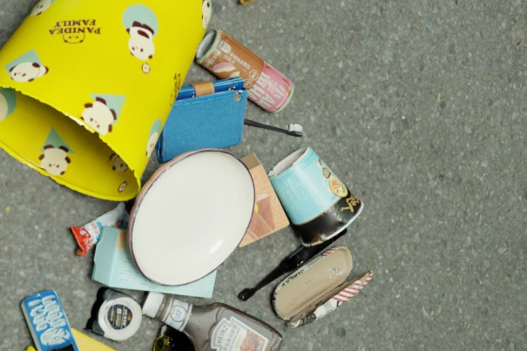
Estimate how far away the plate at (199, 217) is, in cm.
101.9
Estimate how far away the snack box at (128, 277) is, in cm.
107.8
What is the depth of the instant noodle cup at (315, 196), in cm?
118.7
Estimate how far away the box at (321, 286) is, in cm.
122.0
